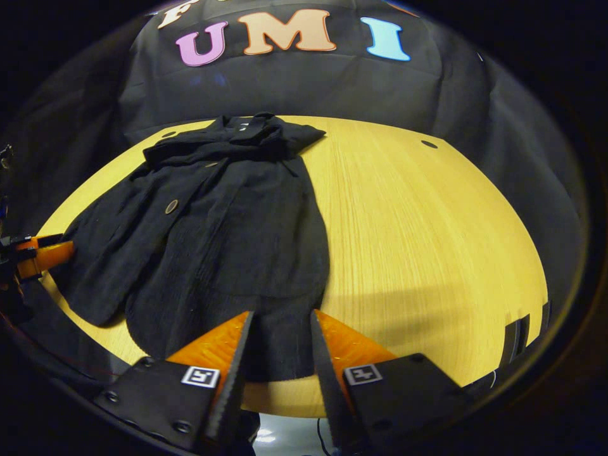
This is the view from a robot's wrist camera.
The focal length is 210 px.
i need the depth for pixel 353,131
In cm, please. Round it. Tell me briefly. Its depth is about 51 cm.
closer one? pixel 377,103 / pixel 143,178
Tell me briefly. Pixel 143,178 is nearer.
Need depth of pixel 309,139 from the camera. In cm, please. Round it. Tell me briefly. About 39 cm from the camera.
